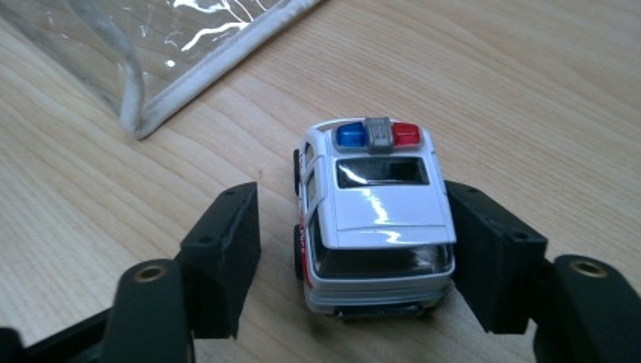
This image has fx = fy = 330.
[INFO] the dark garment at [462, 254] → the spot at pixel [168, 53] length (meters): Dark garment not visible.
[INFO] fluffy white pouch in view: No.
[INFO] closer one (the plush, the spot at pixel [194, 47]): No plush in view.
